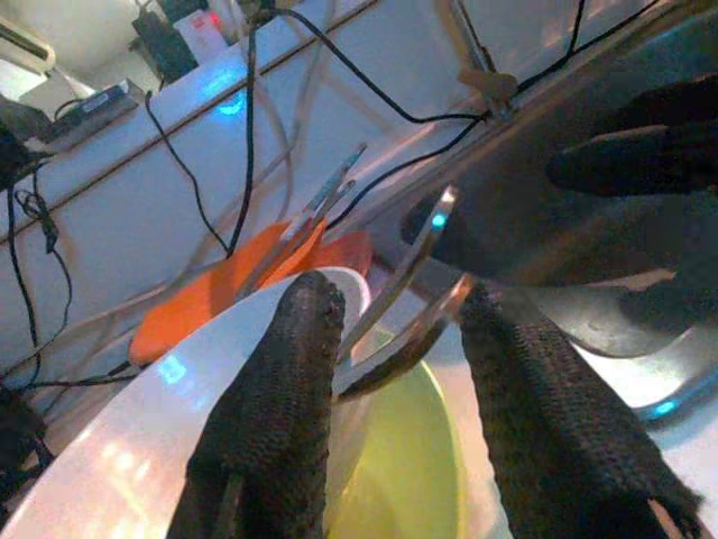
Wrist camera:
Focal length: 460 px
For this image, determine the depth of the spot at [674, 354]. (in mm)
152
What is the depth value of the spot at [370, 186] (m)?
0.568
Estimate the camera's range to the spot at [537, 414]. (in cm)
6.3
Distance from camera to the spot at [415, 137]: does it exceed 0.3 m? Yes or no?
Yes.
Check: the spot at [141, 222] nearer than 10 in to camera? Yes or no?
No.
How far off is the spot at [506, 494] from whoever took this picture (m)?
0.072
